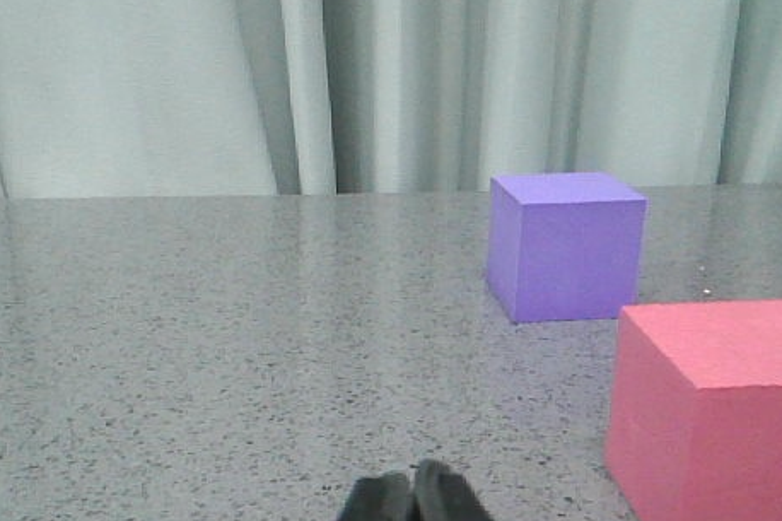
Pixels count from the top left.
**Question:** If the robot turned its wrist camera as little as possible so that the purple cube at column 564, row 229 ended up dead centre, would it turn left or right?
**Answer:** Right

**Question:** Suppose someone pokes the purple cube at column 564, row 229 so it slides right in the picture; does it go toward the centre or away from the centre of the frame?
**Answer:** Away from the centre

